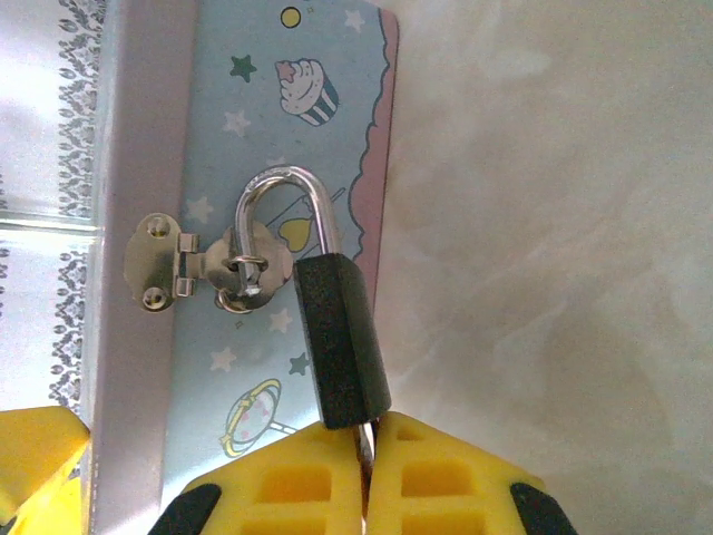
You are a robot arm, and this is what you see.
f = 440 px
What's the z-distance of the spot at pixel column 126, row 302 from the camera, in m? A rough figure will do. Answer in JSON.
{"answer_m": 0.10}
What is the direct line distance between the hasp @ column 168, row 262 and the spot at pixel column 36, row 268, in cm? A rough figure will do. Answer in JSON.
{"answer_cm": 71}
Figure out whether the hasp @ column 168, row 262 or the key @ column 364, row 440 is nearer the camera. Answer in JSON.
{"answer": "key"}
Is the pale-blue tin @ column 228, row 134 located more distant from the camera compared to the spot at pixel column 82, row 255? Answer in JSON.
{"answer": false}
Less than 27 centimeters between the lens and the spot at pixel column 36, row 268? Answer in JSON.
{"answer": false}
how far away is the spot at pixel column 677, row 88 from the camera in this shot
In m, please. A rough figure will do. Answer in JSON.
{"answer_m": 0.07}
